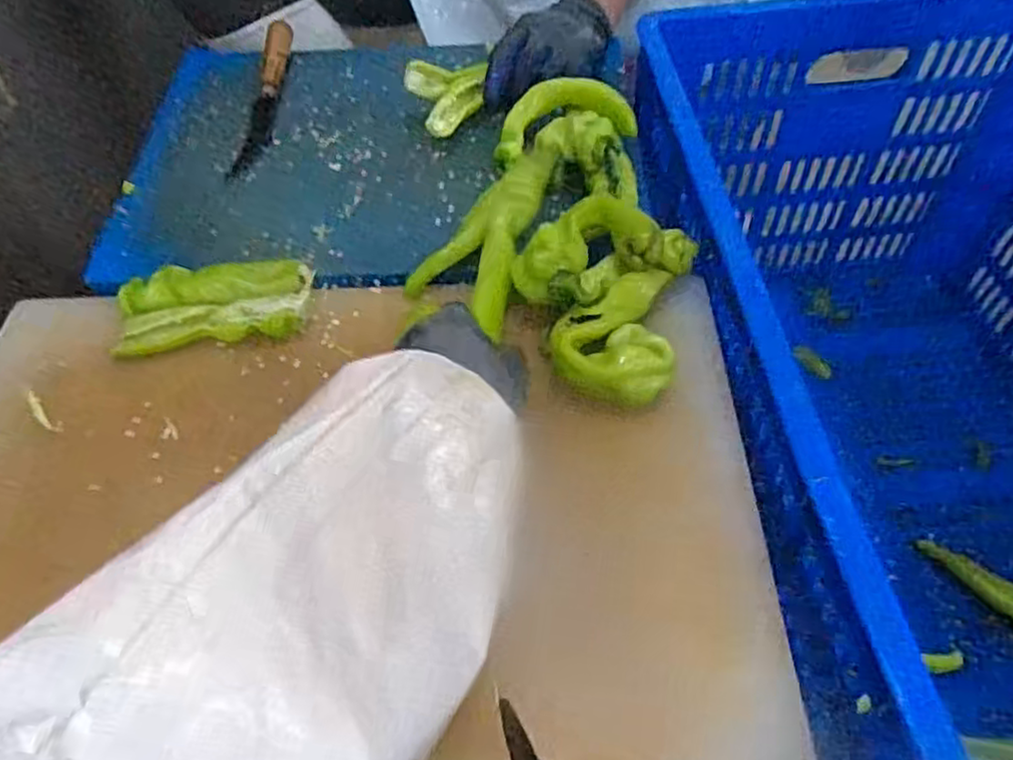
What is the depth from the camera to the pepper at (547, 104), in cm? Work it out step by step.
Edges: (494, 153), (636, 122)
Physical size across the line of sight: about 12.3 cm
Apparent size = sqrt((636 - 494)^2 + (153 - 122)^2) = 145 px
Focal length: about 700 px
Distance from the camera = focal length * physical size / apparent size = 700 * 12.3 / 145 = 59.4 cm
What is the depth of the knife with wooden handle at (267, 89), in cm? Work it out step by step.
Edges: (282, 19), (238, 176)
Physical size across the line of sight: about 15.8 cm
Apparent size = sqrt((282 - 238)^2 + (176 - 19)^2) = 163 px
Distance from the camera = focal length * physical size / apparent size = 700 * 15.8 / 163 = 67.9 cm
